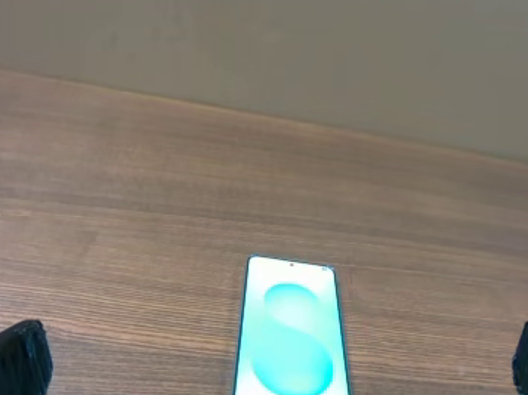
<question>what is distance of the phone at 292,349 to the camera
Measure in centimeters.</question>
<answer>~30.1 cm</answer>
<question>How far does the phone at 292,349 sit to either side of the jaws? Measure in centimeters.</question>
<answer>0.4 cm to the right</answer>
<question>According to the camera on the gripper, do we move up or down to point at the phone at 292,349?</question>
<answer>down</answer>
